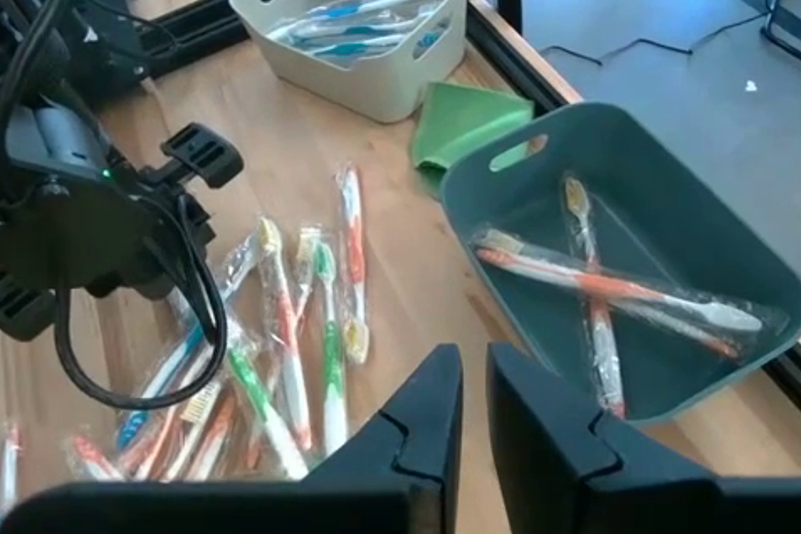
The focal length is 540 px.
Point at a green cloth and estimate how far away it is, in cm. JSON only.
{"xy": [469, 115], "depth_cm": 47.2}
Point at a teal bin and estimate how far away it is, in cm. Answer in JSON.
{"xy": [674, 237], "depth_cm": 36.5}
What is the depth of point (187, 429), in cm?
36.4
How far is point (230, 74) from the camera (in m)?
0.564
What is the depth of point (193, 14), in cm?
59.5
